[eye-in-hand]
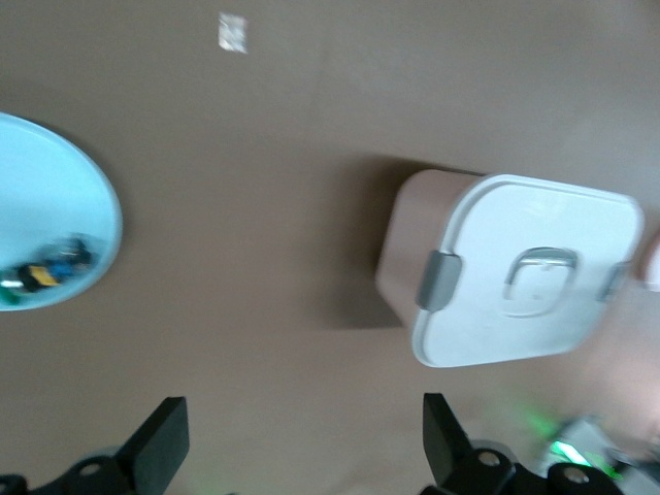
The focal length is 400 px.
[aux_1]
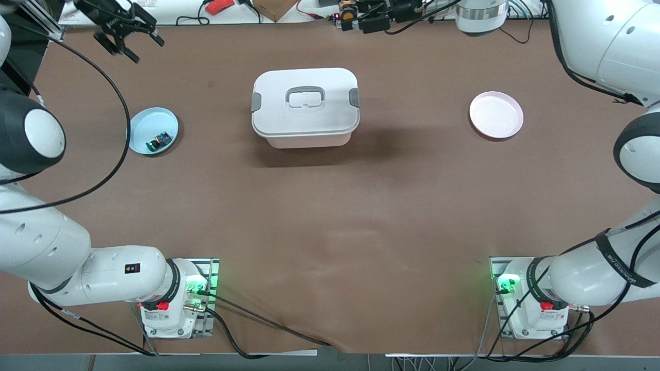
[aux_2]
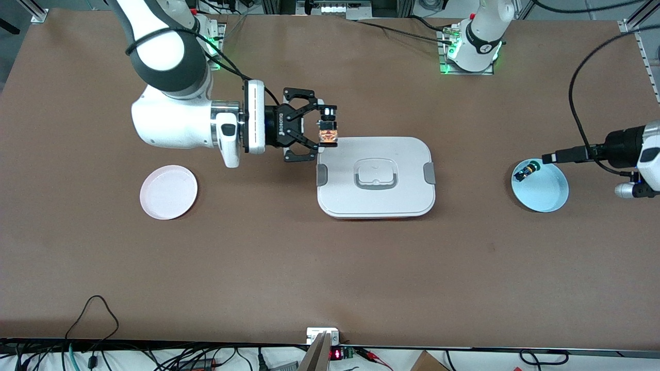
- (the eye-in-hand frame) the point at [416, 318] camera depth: 17 in.
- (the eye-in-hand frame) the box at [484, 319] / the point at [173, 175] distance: 15 in.
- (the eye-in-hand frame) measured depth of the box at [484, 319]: 18 in.
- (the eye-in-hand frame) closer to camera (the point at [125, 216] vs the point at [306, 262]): The point at [125, 216].
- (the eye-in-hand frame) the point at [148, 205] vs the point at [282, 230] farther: The point at [282, 230].
